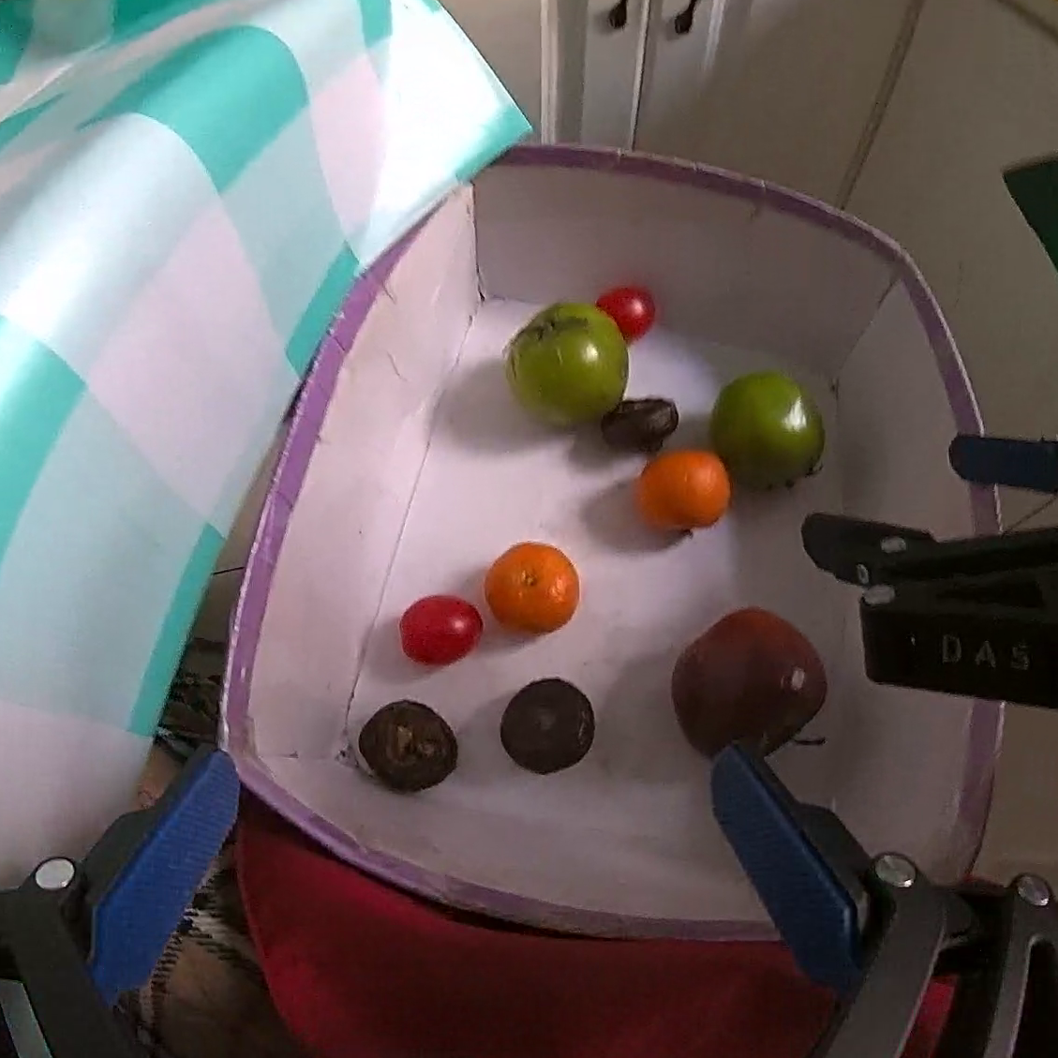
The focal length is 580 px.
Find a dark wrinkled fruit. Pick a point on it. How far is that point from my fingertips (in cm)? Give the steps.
Where the fingertips would meet: at (474, 739), depth ≈ 13.1 cm
Dark wrinkled fruit: at (549, 719), depth ≈ 21.3 cm
Ahead = object depth − fingertip depth = 21.3 − 13.1 = 8.2 cm
Right of the fingertips ≈ 2.8 cm
Down from the fingertips ≈ 1.4 cm
Total distance = √(ahead² + right² + down²) = √(8.2² + 2.8² + 1.4²) = 8.8 cm
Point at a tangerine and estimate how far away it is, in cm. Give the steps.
Pixel: (533, 579)
Edge pixels: (484, 588), (579, 588)
Size in pixels = 579 − 484 = 95 px
True size ≈ 3.8 cm
Depth = focal length × true size / size in pixels = 580 × 3.8 / 95 = 23.2 cm
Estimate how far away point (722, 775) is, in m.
0.10
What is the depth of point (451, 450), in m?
0.28
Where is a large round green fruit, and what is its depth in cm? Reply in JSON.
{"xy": [570, 360], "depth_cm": 23.7}
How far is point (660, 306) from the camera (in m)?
0.30
